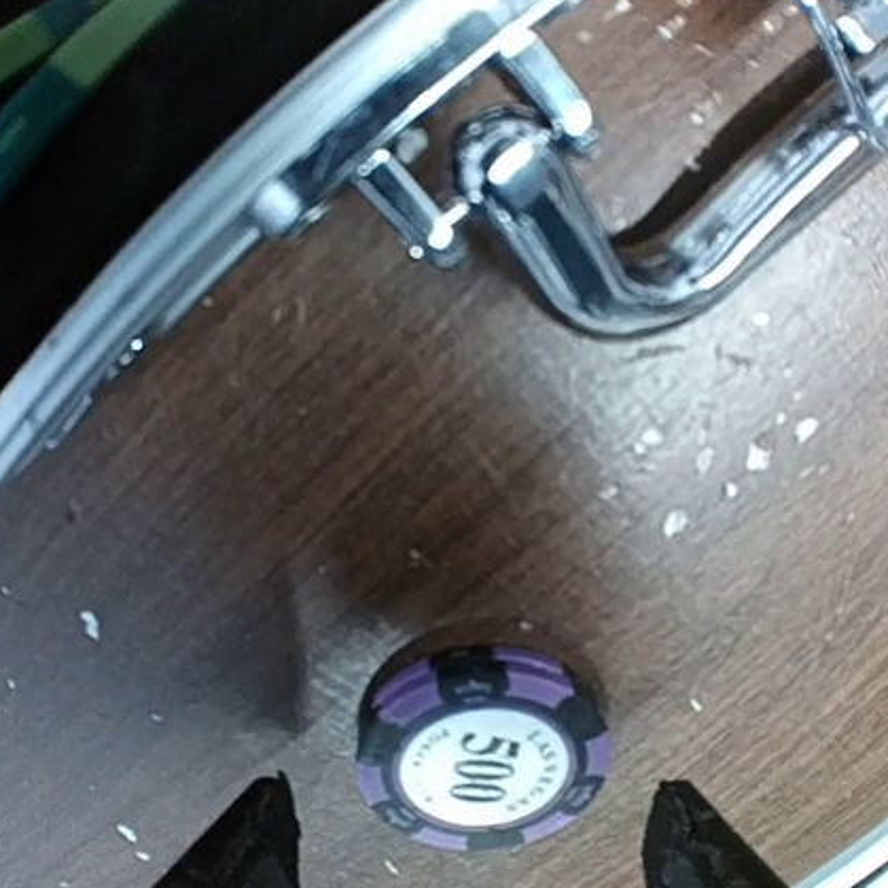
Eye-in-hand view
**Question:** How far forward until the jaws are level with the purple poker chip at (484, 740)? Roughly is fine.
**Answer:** 1 cm or so.

